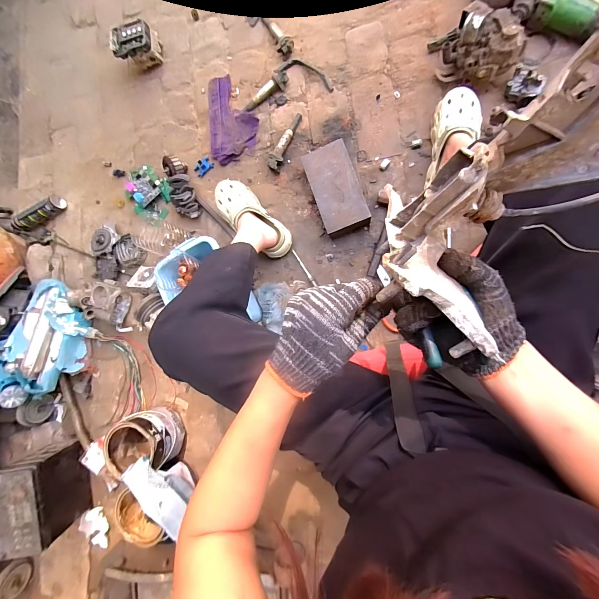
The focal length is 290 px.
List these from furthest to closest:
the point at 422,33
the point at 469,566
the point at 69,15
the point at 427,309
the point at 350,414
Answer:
1. the point at 69,15
2. the point at 422,33
3. the point at 350,414
4. the point at 427,309
5. the point at 469,566

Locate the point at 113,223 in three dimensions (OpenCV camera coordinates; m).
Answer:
(-0.609, -0.248, 0.948)

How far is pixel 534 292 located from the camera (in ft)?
1.116

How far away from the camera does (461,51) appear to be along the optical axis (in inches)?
26.04

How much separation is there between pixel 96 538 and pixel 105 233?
1.017m

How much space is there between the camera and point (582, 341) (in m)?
0.341

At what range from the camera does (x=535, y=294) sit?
0.340m

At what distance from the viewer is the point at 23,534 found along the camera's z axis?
79.8 centimetres

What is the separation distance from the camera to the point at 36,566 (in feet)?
3.319

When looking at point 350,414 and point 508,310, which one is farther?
point 350,414

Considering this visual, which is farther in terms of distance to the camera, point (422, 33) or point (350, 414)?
point (422, 33)

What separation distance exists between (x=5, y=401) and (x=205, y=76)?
117.1 cm

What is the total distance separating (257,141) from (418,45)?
0.480 meters

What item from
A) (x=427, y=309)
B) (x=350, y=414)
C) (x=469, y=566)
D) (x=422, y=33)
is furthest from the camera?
(x=422, y=33)

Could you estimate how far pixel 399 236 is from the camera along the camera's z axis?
24.6 centimetres

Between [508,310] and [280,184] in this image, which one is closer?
[508,310]

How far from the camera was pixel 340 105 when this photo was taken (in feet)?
2.640

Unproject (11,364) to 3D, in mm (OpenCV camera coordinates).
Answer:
(-882, 198, 885)

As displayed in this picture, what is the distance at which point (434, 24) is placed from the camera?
0.728 meters

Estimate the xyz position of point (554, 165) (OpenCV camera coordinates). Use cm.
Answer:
(17.1, -9.0, 19.4)

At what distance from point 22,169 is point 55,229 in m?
0.259

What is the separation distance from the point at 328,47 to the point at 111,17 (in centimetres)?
73.4

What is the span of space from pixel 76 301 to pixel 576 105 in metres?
1.156
